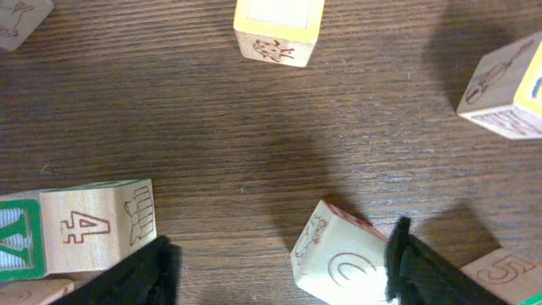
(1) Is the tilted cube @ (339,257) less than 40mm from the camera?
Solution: no
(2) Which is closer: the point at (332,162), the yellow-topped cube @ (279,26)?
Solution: yellow-topped cube @ (279,26)
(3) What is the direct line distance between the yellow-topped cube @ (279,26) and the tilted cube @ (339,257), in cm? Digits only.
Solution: 8.9
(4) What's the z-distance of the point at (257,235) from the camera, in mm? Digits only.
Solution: 132
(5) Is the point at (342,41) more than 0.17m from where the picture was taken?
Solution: no
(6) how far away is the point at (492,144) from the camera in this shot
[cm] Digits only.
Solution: 13.2
